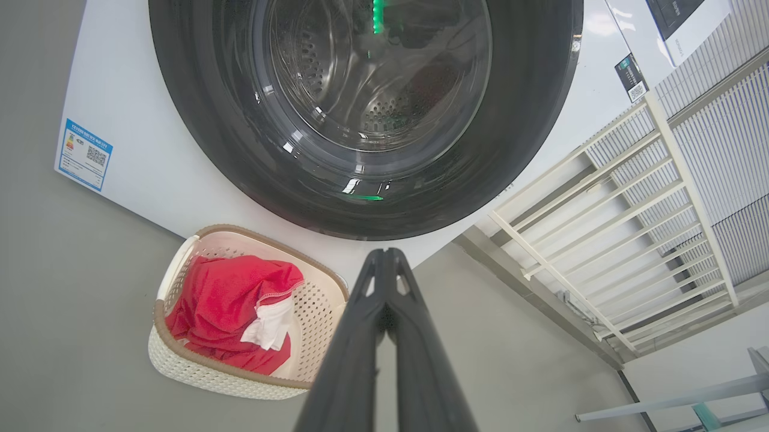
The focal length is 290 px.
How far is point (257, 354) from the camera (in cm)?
43.8
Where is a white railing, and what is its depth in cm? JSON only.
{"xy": [627, 215], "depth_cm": 149.9}
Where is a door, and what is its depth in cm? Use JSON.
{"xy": [510, 150], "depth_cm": 39.3}
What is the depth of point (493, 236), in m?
1.855
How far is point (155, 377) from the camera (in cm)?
38.5
